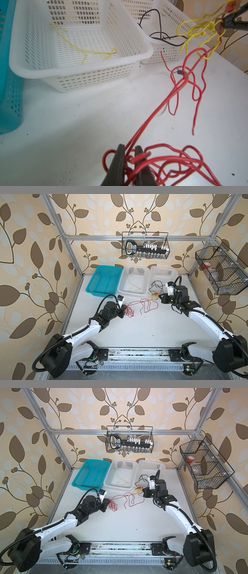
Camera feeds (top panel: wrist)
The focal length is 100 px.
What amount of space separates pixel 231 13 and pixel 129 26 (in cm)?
21.7

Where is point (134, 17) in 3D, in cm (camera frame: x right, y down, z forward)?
(5.0, -34.3, 49.8)

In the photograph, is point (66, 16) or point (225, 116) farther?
point (66, 16)

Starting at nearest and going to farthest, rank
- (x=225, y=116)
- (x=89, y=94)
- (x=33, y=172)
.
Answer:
(x=33, y=172) < (x=89, y=94) < (x=225, y=116)

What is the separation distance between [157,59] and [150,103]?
154 millimetres

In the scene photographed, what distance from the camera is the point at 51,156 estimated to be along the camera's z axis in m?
0.196

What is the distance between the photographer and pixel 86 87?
27.5 cm

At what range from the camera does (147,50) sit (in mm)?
240

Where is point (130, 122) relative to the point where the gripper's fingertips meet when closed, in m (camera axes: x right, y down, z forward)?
(0.011, 0.016, 0.153)

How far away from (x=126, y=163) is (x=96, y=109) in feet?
0.619

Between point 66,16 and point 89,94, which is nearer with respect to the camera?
point 89,94

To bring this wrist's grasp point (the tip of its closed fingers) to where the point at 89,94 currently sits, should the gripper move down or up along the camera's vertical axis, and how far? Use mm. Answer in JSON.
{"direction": "up", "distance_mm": 47}

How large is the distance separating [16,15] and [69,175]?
309 millimetres

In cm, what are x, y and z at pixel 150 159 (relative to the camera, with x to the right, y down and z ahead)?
(1.9, 4.5, 7.4)

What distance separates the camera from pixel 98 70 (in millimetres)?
223

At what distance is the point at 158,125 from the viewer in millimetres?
253

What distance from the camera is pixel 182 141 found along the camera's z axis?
0.788ft

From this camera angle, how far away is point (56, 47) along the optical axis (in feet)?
1.104

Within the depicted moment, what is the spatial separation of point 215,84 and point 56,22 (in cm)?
61.3

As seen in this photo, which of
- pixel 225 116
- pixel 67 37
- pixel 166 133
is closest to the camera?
pixel 166 133

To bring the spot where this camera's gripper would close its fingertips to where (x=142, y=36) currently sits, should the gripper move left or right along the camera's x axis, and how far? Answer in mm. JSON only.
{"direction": "right", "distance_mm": 42}

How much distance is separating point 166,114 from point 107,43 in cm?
30.9

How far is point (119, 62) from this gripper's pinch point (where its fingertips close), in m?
0.150

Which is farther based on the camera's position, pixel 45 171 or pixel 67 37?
pixel 67 37

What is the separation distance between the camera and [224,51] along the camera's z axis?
515 millimetres

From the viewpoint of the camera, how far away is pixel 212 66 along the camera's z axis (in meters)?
0.426

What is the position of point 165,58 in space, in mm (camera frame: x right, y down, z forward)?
(144, -114, 353)
